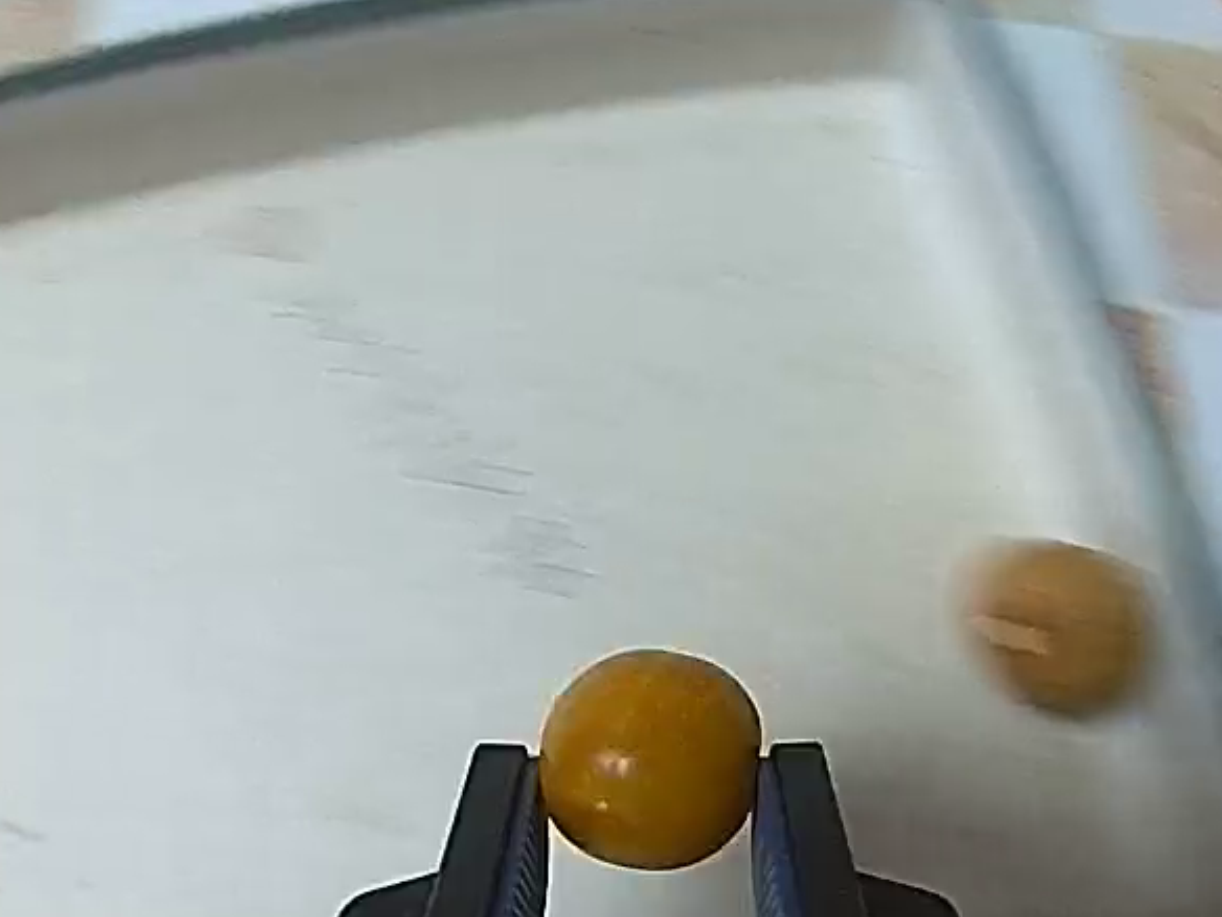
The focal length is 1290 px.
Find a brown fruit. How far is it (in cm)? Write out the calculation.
Location: (1051, 612)
Opposite edges: (1043, 708), (1070, 544)
Size in the image = √((1070 − 1043)² + (708 − 544)²) = 166 px
Physical size ≈ 2.4 cm
Depth = focal length × physical size / size in the image = 1290 × 2.4 / 166 = 18.7 cm
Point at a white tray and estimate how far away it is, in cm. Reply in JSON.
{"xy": [178, 442], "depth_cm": 19.1}
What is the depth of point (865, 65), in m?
0.229
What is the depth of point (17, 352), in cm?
19.3
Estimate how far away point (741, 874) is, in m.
0.179
